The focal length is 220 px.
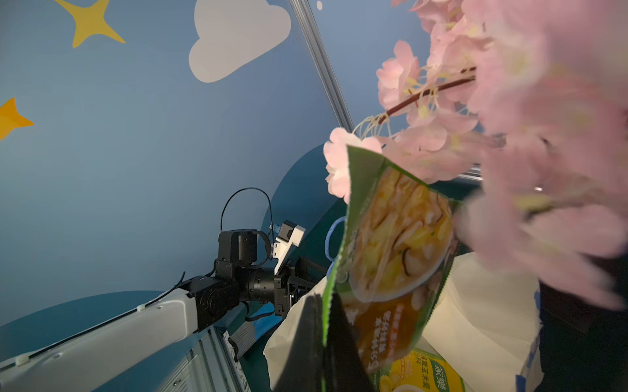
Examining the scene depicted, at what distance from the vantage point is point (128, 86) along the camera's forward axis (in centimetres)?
47.6

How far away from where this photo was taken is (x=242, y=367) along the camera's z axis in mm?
544

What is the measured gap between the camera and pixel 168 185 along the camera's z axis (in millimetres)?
559

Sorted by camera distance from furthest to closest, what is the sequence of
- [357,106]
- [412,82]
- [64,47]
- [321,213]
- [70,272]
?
1. [321,213]
2. [357,106]
3. [70,272]
4. [64,47]
5. [412,82]

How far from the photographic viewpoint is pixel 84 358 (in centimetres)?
25.2

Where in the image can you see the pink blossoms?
(509, 101)

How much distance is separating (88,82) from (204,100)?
0.696 feet

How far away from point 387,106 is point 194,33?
572 millimetres

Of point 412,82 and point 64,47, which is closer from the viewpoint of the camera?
point 412,82

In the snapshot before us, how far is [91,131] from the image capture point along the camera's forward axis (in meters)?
0.46

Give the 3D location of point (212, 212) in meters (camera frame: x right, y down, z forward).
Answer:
(-0.291, 0.067, 0.632)

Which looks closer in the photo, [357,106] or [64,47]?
[64,47]

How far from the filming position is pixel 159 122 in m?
0.52

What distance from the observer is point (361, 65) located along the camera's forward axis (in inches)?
25.16

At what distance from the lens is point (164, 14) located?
1.592ft

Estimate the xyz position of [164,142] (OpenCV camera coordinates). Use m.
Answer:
(-0.362, -0.101, 0.535)

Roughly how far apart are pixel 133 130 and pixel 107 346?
0.41 metres

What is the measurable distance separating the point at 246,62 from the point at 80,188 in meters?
0.47
